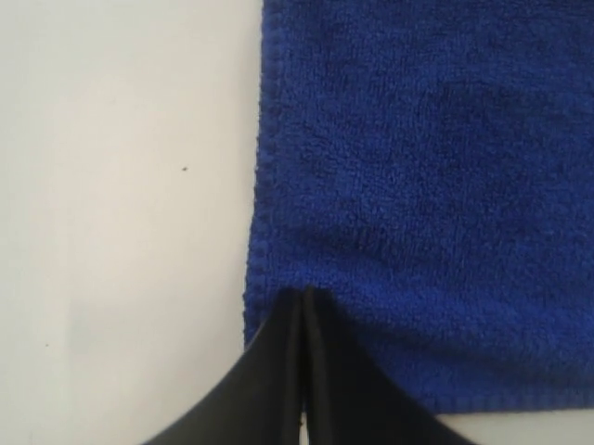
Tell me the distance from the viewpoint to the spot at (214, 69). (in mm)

110 millimeters

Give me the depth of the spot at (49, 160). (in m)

0.105 meters

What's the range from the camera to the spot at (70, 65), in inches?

4.2 inches

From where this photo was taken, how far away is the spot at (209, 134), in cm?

10.9 centimeters

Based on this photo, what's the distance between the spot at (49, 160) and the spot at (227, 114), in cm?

4.2 centimeters

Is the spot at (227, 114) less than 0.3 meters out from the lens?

yes

